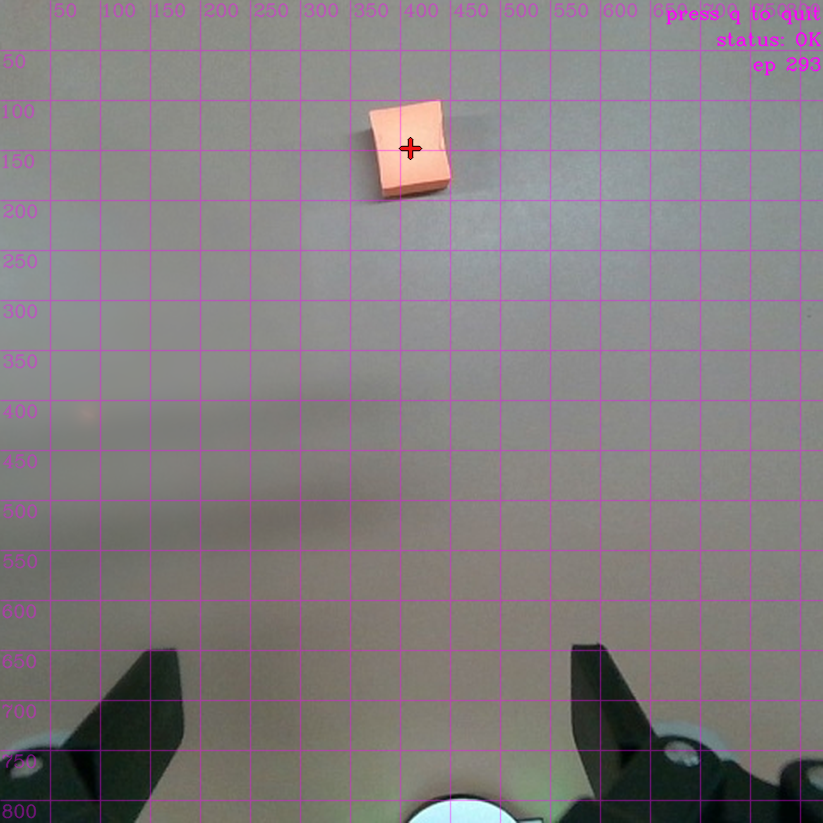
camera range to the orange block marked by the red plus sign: 22 inches
